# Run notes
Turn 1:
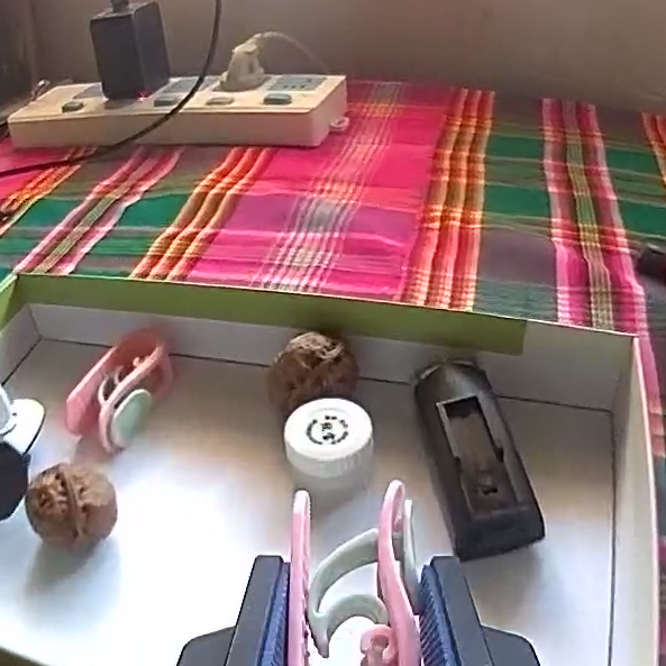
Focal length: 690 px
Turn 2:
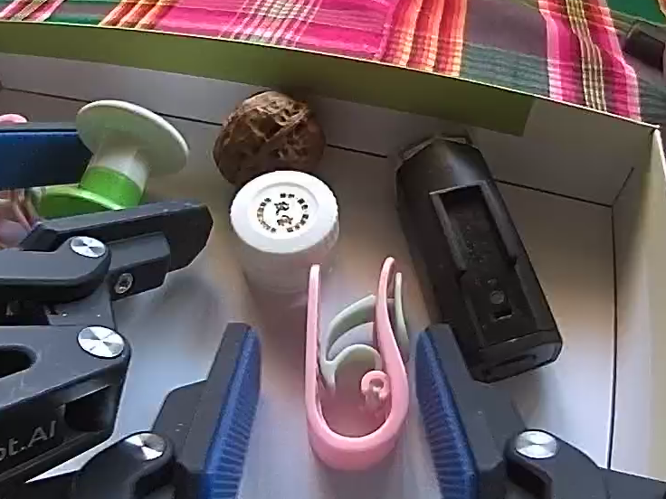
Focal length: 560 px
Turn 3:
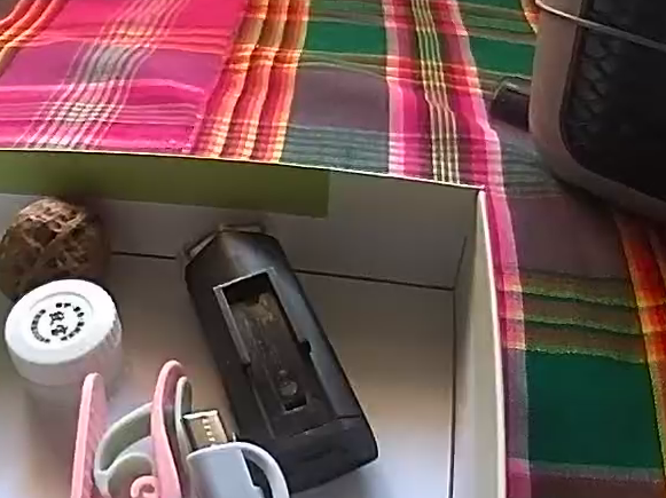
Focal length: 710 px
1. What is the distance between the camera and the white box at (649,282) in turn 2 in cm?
12
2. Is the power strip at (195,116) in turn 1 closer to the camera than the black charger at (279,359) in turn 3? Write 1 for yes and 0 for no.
0
